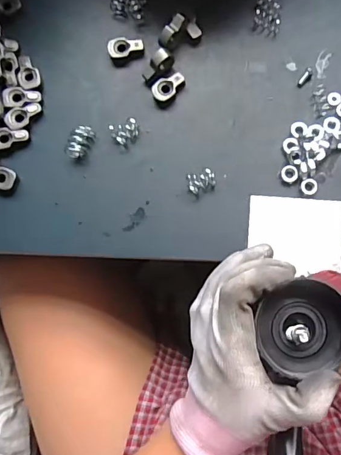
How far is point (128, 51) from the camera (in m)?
0.352
